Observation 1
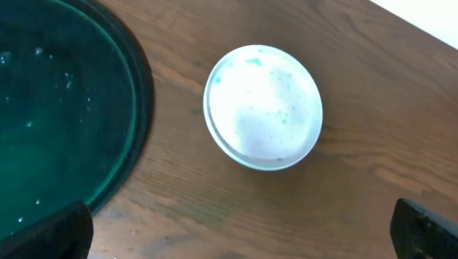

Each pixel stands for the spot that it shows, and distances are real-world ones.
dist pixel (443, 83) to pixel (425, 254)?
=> 26.2 inches
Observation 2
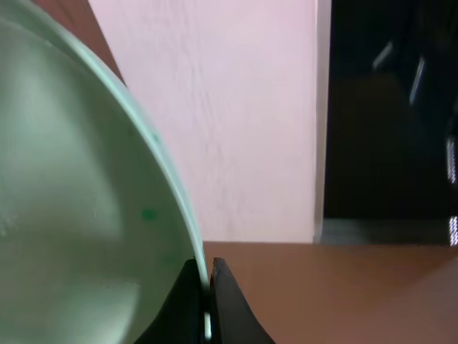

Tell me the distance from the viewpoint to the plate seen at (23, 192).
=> 5.0 inches
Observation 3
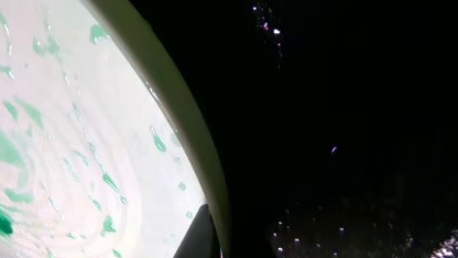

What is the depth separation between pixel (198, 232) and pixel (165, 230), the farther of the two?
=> 1.6 inches
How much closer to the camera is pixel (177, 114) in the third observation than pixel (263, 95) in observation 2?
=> 19.1 inches
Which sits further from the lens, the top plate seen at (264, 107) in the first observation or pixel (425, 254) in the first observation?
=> The top plate seen at (264, 107) in the first observation
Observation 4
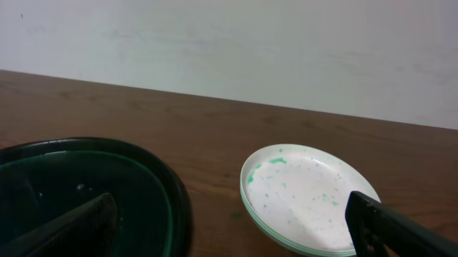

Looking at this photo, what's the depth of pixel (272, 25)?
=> 20.5 inches
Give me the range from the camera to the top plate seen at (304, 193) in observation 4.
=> 12.9 inches
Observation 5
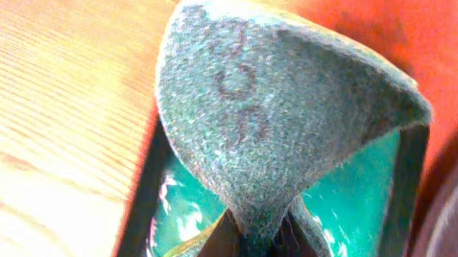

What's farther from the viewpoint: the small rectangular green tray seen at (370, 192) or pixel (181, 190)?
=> Pixel (181, 190)
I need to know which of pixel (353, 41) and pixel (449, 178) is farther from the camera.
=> Pixel (353, 41)
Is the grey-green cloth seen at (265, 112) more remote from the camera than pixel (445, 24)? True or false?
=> False
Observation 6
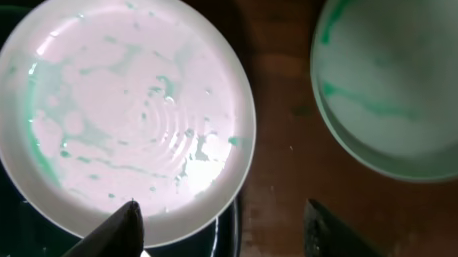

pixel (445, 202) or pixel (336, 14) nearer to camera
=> Pixel (336, 14)
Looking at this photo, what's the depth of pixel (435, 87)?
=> 10.6 inches
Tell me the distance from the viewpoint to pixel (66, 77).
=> 8.8 inches
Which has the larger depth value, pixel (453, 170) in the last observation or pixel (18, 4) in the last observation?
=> Pixel (453, 170) in the last observation
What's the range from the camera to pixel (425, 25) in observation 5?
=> 9.3 inches
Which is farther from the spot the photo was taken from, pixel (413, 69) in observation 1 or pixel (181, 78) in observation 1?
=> Pixel (413, 69) in observation 1
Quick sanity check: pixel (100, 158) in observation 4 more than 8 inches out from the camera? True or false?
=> True
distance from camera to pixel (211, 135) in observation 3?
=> 3.8 inches
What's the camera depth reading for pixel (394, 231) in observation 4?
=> 2.7 inches
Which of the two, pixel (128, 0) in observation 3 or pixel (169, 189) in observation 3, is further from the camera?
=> Pixel (169, 189) in observation 3
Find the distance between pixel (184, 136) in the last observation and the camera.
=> 9.3 inches
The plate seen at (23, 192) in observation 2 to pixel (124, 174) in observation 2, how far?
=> 1.9 inches
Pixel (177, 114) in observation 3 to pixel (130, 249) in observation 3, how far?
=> 2.6 inches
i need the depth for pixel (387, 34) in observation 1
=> 23.3 inches
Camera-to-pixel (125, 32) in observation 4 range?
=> 23.1 inches
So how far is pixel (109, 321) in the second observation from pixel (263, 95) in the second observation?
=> 19.9 inches
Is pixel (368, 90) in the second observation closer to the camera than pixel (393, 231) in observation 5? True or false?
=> False
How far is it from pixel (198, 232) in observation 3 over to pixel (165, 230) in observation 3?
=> 1.7 inches
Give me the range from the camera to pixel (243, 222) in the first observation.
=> 16.4 inches
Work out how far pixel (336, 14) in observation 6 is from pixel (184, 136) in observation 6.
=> 6.0 inches
